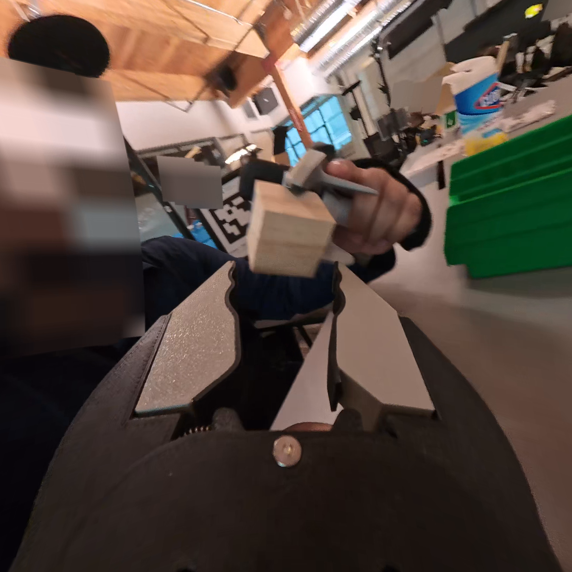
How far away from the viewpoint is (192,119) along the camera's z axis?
13.554 feet

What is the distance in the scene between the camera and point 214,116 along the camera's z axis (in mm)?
4514

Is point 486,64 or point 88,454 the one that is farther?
point 486,64

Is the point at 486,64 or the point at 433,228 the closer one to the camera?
the point at 433,228

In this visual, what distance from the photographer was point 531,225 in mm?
232

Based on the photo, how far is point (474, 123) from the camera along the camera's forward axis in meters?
0.58

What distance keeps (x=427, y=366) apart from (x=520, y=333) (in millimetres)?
213

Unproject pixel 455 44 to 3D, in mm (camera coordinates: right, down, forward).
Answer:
(3305, -4701, 4666)

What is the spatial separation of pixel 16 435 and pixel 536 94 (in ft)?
6.34

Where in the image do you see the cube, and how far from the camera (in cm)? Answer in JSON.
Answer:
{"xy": [288, 235], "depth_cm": 12.3}

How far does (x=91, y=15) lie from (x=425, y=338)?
384.2 cm

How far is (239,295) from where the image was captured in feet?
1.53

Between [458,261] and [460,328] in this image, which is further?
[458,261]

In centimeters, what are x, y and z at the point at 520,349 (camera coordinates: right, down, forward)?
(19.4, 5.2, 19.9)

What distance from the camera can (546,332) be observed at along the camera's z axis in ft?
0.65

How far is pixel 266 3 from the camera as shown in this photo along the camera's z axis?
3.49 meters

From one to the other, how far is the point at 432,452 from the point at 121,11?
3.96 meters

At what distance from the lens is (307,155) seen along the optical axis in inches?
6.24
